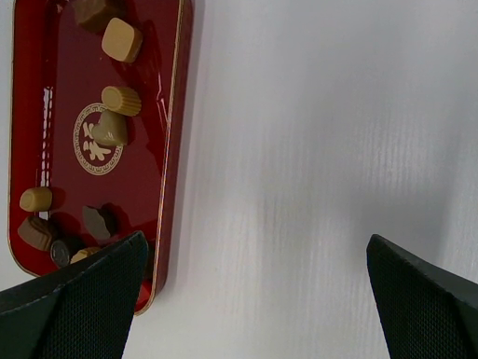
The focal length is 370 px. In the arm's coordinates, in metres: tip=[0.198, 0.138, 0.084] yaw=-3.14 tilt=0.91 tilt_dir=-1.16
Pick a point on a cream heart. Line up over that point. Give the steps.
Cream heart: at (108, 132)
Going straight down, the gripper lands at: (313, 222)
Error right in the image ≈ -0.148 m
Error up in the image ≈ 0.056 m
Image right, in the arm's axes = (cos(yaw), sin(yaw)) = (cos(-3.14), sin(-3.14)) = (-1.000, -0.002)
Image up, in the arm's axes = (-sin(yaw), cos(yaw)) = (0.002, -1.000)
Move = error right · image right + error up · image up = -0.148 · (-1.000, -0.002) + 0.056 · (0.002, -1.000) = (0.148, -0.056) m
Target = tip + move = (0.198, 0.138) + (0.148, -0.056) = (0.346, 0.082) m
Distance to move = √(0.148² + (-0.056)²) = 0.158 m
Already lined up (within 0.02 m)? 0.158 ≥ 0.02, so no
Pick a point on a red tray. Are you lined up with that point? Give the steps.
Red tray: at (62, 68)
Going straight down, the gripper lands at: (313, 222)
Error right in the image ≈ -0.210 m
Error up in the image ≈ 0.112 m
Image right, in the arm's axes = (cos(yaw), sin(yaw)) = (cos(-3.14), sin(-3.14)) = (-1.000, -0.002)
Image up, in the arm's axes = (-sin(yaw), cos(yaw)) = (0.002, -1.000)
Move = error right · image right + error up · image up = -0.210 · (-1.000, -0.002) + 0.112 · (0.002, -1.000) = (0.210, -0.112) m
Target = tip + move = (0.198, 0.138) + (0.210, -0.112) = (0.408, 0.026) m
Distance to move = √(0.210² + (-0.112)²) = 0.238 m
Lined up (within 0.02 m)? 0.238 ≥ 0.02, so no
